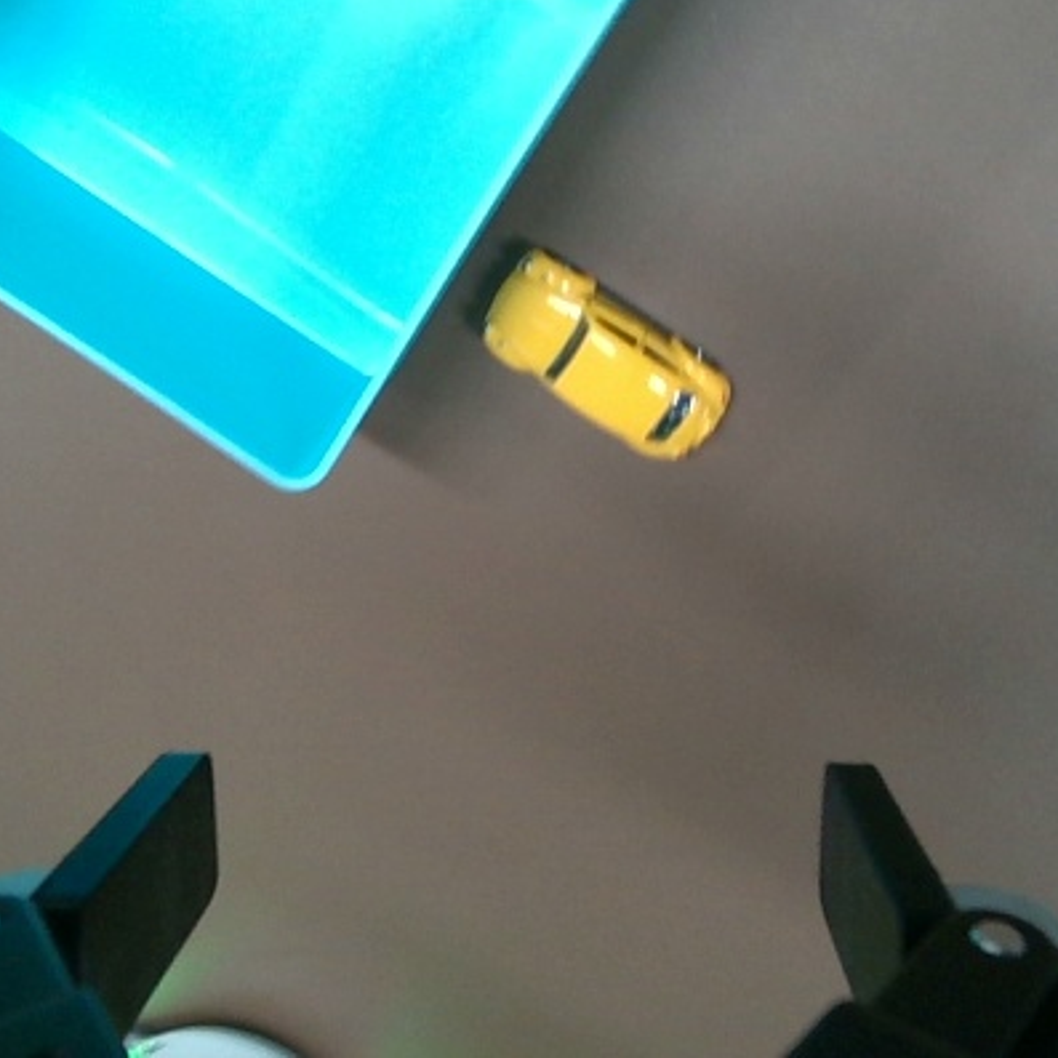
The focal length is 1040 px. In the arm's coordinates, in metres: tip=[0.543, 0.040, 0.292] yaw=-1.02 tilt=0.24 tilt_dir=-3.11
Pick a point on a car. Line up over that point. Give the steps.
Car: at (643, 385)
Where the gripper would land: (636, 393)
Gap right in the image ≈ 0.003 m
Gap up in the image ≈ 0.003 m
Image right, in the arm's axes = (cos(yaw), sin(yaw)) = (cos(-1.02), sin(-1.02)) = (0.523, -0.852)
Image up, in the arm's axes = (-sin(yaw), cos(yaw)) = (0.852, 0.523)
Move = gap right · image right + gap up · image up = 0.003 · (0.523, -0.852) + 0.003 · (0.852, 0.523) = (0.004, -0.001) m
New position = tip + move = (0.543, 0.040) + (0.004, -0.001) = (0.547, 0.039) m
Distance to move = √(0.004² + (-0.001)²) = 0.004 m
Lined up to begin with (within 0.02 m)? 0.004 < 0.02, so yes
